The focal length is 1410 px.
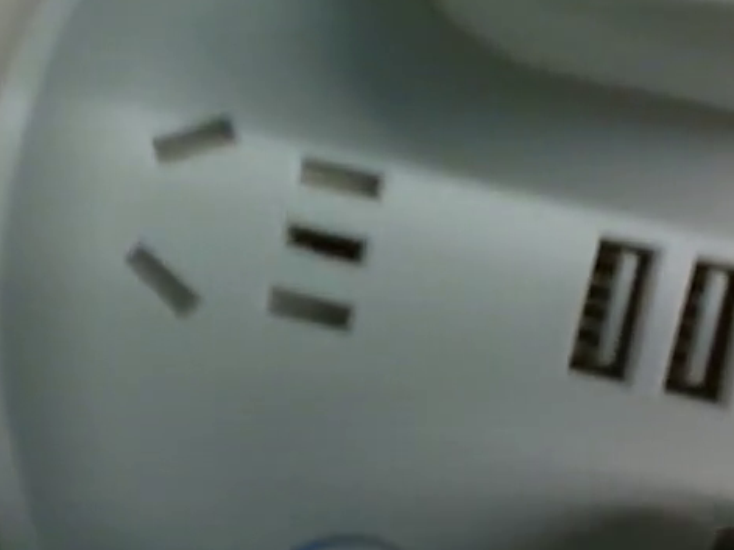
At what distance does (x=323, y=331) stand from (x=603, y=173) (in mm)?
30

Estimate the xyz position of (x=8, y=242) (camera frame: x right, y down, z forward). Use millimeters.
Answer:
(-35, -3, 136)

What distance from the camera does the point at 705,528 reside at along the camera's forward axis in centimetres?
13.2

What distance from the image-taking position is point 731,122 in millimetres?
130

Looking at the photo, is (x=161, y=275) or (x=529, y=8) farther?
(x=161, y=275)

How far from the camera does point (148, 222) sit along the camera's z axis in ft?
0.436

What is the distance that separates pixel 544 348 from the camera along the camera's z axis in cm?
13.2

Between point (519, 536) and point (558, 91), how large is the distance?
42 mm

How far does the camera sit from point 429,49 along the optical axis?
13.1 centimetres

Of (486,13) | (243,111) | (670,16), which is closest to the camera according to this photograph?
(670,16)

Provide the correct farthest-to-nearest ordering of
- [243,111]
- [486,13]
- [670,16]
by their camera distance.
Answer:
[243,111] > [486,13] > [670,16]

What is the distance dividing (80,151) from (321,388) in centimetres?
3.2

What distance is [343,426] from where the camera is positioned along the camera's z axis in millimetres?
133

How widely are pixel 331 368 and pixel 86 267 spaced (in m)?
0.025

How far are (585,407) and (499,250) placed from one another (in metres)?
0.017

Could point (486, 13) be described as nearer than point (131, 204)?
Yes

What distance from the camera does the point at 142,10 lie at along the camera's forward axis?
0.435ft

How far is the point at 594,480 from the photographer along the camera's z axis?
13.2 cm

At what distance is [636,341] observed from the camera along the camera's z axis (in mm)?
132

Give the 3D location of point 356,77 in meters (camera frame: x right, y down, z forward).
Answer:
(-0.001, -0.018, 0.131)

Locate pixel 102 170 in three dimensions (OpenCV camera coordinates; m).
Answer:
(-0.025, -0.010, 0.133)

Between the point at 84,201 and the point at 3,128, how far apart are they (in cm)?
1.1

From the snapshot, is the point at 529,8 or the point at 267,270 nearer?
the point at 529,8
